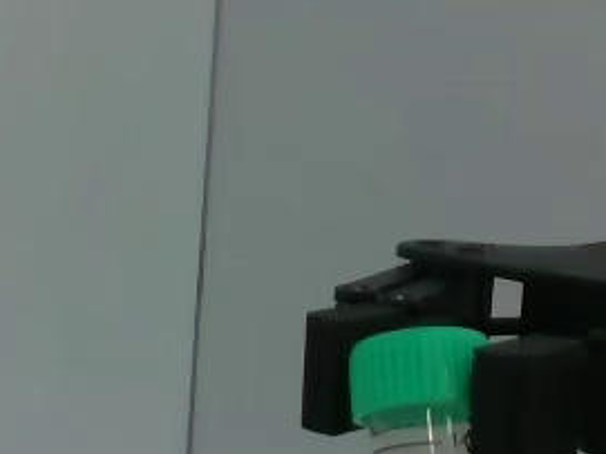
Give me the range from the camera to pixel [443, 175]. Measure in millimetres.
About 827 mm.
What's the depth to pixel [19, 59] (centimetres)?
About 61.7 cm.
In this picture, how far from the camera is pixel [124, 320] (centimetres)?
About 76.1 cm.
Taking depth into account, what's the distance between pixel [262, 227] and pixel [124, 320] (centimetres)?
About 13.2 cm.
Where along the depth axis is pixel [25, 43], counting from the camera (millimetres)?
About 623 mm.
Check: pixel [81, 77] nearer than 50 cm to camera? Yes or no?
No.
